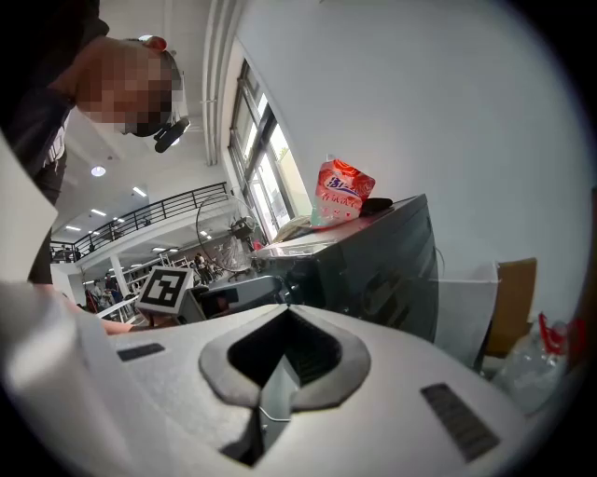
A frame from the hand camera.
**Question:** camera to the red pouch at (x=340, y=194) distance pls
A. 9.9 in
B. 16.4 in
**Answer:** B.

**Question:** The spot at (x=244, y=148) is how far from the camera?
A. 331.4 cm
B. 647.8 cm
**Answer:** A.

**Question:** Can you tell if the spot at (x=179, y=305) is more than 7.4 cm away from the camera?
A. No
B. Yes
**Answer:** B.

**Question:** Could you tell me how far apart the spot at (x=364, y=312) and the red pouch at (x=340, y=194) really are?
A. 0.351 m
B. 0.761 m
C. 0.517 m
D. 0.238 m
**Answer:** A.

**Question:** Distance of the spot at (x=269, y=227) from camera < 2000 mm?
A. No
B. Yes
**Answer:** A.

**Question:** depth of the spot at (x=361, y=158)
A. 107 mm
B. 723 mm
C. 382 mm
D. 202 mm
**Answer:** B.

